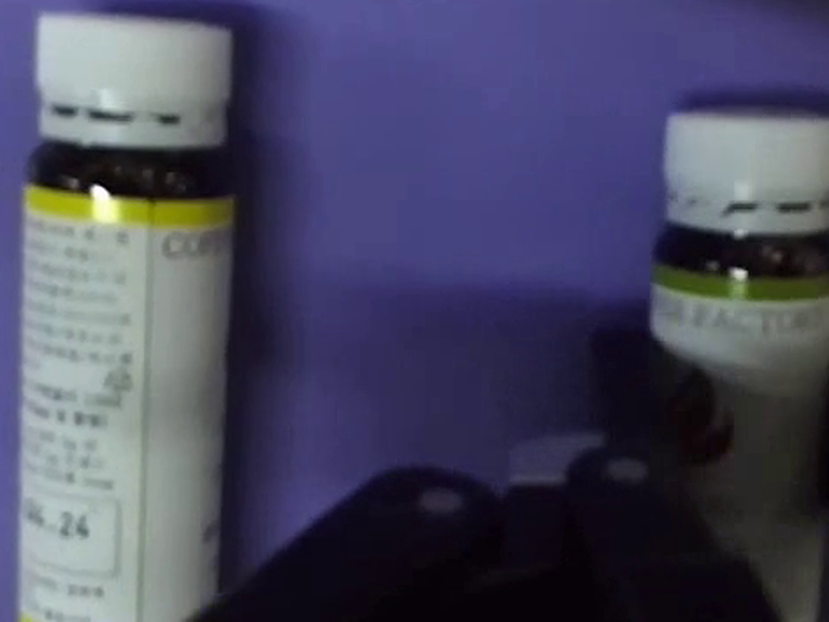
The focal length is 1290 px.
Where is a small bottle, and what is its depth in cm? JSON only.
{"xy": [123, 373], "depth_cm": 14.8}
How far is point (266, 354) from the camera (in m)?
0.173
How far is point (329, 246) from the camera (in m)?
0.171
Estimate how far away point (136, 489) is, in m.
0.151
